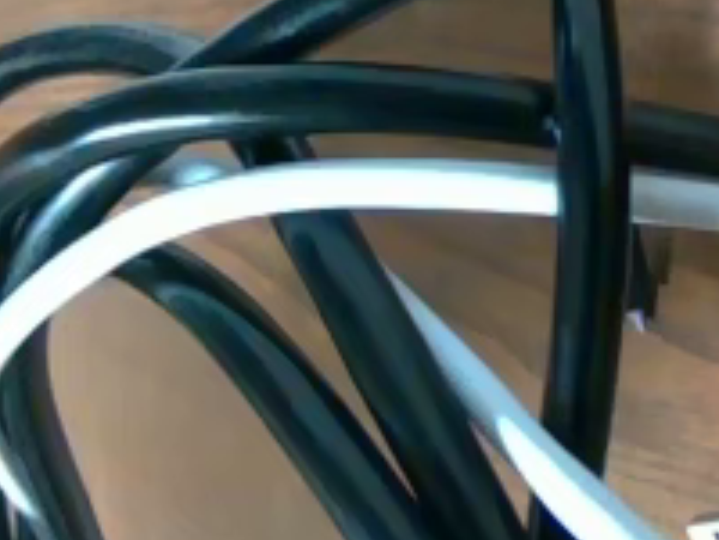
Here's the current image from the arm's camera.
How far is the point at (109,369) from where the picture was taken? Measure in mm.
It's roughly 457 mm from the lens.
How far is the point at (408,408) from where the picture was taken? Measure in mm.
It's roughly 83 mm from the lens.
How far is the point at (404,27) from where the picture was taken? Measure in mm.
It's roughly 290 mm from the lens.
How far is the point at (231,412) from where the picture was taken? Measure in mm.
It's roughly 366 mm from the lens.
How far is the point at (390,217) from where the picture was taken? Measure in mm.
It's roughly 292 mm from the lens.
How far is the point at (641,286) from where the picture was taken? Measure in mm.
It's roughly 215 mm from the lens.
